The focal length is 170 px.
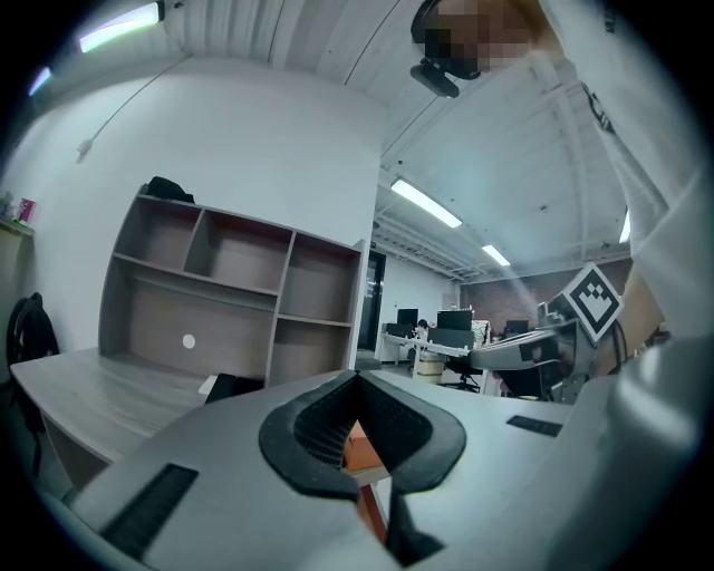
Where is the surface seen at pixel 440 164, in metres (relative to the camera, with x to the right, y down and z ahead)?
(0.997, -1.471, 1.666)

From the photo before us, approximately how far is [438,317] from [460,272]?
3088mm

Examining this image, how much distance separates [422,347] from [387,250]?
7.411ft

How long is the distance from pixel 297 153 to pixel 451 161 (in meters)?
1.852

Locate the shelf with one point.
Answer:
[234,296]

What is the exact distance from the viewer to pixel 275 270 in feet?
1.973

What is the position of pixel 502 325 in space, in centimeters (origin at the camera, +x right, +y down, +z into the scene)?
(408.8, 114.1, 382.7)

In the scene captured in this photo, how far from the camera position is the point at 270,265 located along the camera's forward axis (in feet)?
1.956

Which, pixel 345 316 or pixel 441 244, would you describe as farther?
pixel 441 244

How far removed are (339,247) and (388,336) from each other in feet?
10.731

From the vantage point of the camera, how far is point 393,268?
422.3 centimetres

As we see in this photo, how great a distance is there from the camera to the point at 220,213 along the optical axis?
0.427 metres

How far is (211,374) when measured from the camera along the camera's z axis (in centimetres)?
44.6

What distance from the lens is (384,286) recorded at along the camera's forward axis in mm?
4051

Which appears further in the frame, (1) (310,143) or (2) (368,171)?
(2) (368,171)

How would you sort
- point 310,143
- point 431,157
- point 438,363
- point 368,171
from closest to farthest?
point 310,143 < point 368,171 < point 431,157 < point 438,363

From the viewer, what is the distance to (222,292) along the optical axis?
503mm

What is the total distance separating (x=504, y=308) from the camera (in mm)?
3876
